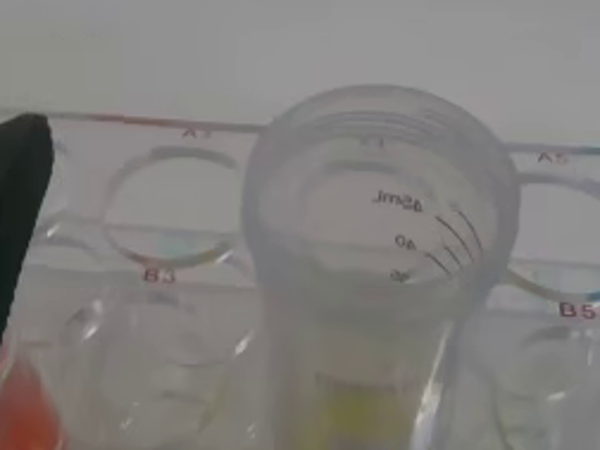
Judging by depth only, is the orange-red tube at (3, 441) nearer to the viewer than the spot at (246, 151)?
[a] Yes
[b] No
a
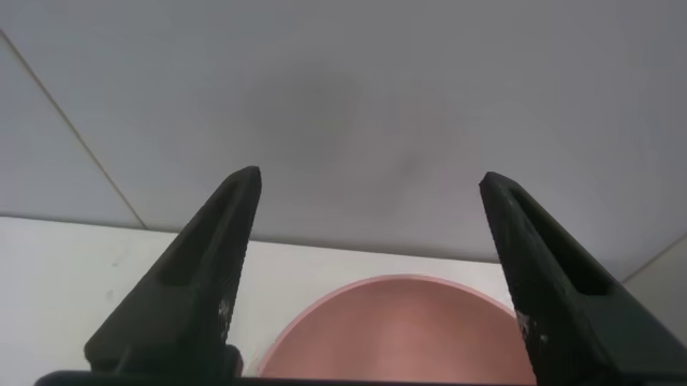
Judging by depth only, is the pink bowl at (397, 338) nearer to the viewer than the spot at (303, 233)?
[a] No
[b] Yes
b
